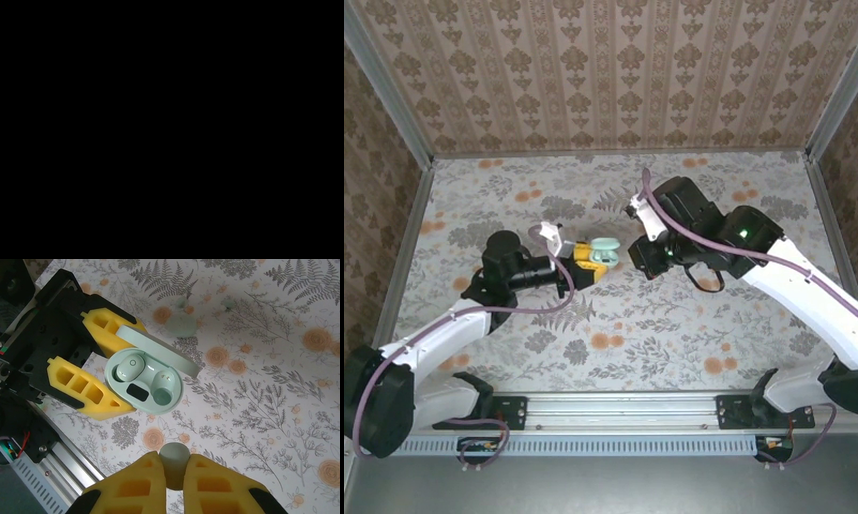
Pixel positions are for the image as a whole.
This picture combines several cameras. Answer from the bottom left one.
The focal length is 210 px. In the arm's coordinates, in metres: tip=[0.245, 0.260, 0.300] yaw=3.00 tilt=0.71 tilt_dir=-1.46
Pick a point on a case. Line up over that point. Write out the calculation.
Case: pixel (144, 389)
Spot straight below the gripper: (206, 444)
Error right in the picture ≈ -0.029 m
Error up in the picture ≈ 0.046 m
Picture right, in the arm's axes = (cos(yaw), sin(yaw)) = (cos(3.00), sin(3.00)) = (-0.990, 0.141)
Picture up, in the arm's axes = (-sin(yaw), cos(yaw)) = (-0.141, -0.990)
Move = error right · picture right + error up · picture up = -0.029 · (-0.990, 0.141) + 0.046 · (-0.141, -0.990) = (0.022, -0.050) m
New position = tip + move = (0.245, 0.260) + (0.022, -0.050) = (0.267, 0.210) m
Distance to move = √(0.022² + (-0.050)²) = 0.055 m
Already lined up (within 0.02 m)? 0.055 ≥ 0.02, so no
